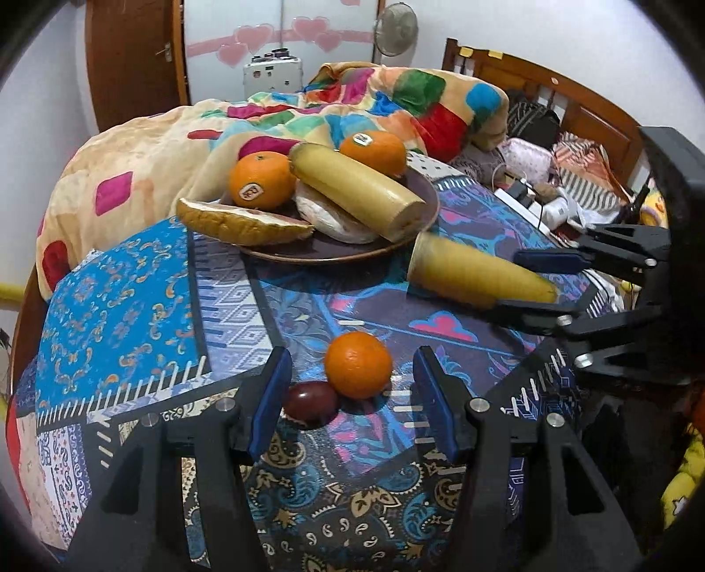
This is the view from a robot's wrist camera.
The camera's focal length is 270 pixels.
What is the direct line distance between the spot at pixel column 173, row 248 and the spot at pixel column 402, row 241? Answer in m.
0.193m.
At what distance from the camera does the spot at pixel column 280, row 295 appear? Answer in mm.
168mm.
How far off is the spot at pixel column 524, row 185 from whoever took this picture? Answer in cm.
58.8cm.
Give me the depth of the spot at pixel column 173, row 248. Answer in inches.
7.9in.
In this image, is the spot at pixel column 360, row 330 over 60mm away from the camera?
Yes.
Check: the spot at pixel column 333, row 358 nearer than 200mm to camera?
Yes.
